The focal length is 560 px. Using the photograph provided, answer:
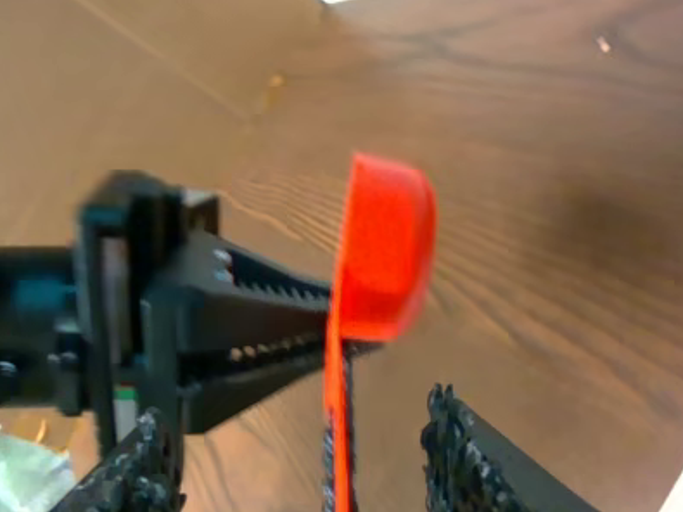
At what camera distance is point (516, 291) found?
15.95 inches

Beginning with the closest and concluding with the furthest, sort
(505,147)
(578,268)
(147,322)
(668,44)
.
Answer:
(147,322), (578,268), (668,44), (505,147)

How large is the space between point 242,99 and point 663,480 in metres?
0.721

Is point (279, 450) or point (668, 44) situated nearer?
point (668, 44)

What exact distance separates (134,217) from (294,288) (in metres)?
0.067

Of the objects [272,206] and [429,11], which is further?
[272,206]

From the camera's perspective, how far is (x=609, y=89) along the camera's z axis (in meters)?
0.429

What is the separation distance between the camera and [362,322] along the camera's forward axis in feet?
0.542

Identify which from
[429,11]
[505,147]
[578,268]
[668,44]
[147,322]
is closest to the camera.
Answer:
[147,322]

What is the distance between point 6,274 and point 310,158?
54.9 cm

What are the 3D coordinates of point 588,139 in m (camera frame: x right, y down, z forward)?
(0.175, -0.084, 0.421)

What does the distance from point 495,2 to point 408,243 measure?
49.3 cm

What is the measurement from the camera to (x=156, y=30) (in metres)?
0.760

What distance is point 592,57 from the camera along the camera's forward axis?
1.485 feet

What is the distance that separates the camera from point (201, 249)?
0.635 ft

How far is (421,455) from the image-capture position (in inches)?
15.66

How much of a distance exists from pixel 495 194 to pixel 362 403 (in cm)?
19.8

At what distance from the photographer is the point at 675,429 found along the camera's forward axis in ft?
0.993

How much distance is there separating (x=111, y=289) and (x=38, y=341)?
0.098 feet

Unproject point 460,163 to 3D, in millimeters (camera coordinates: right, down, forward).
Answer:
(102, -81, 503)

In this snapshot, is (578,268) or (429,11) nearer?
(578,268)

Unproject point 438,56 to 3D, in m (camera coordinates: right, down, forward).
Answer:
(0.100, -0.210, 0.601)

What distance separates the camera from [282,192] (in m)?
0.707
